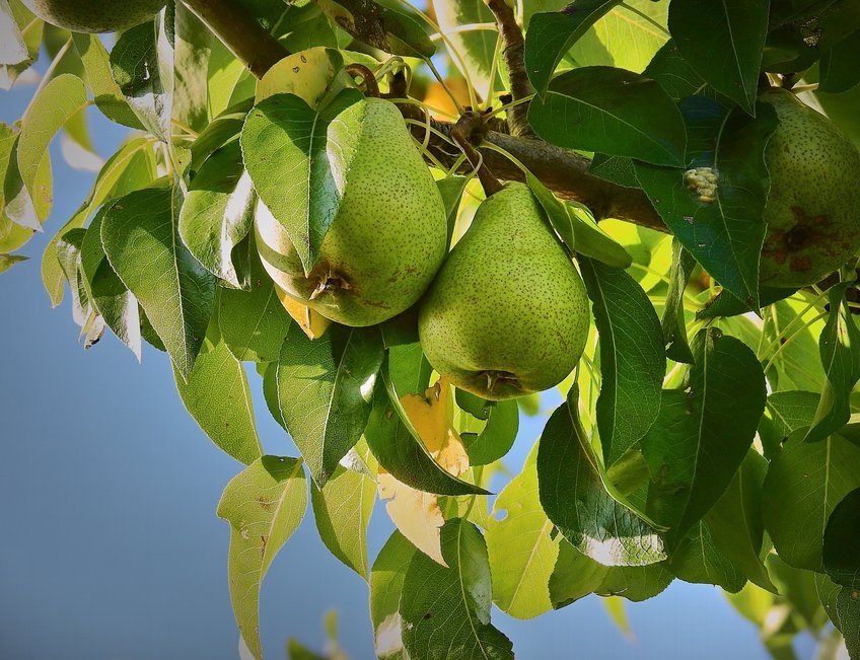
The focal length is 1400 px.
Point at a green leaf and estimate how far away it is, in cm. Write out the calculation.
Location: (703, 432)
Edge pixels: (666, 537), (737, 341)
Size in pixels = √((737 - 666)² + (537 - 341)²) = 208 px
Real size ≈ 8.5 cm
Distance from the camera = focal length · real size / size in pixels = 1400 · 8.5 / 208 = 57.2 cm
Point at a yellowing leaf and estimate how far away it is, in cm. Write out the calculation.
Location: (444, 451)
Edge pixels: (416, 546), (442, 378)
Size in pixels = √((442 - 416)² + (546 - 378)²) = 170 px
Real size ≈ 7.3 cm
Distance from the camera = focal length · real size / size in pixels = 1400 · 7.3 / 170 = 60.1 cm
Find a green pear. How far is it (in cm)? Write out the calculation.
Location: (366, 224)
Edge pixels: (338, 321), (399, 113)
Size in pixels = √((399 - 338)² + (321 - 113)²) = 217 px
Real size ≈ 8.0 cm
Distance from the camera = focal length · real size / size in pixels = 1400 · 8.0 / 217 = 51.6 cm
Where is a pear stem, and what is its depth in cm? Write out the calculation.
Location: (475, 158)
Edge pixels: (462, 114), (491, 194)
Size in pixels = √((491 - 462)² + (194 - 114)²) = 85 px
Real size ≈ 3.6 cm
Distance from the camera = focal length · real size / size in pixels = 1400 · 3.6 / 85 = 59.3 cm
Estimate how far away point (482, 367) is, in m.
0.53
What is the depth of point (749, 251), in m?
0.49
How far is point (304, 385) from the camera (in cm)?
54.8
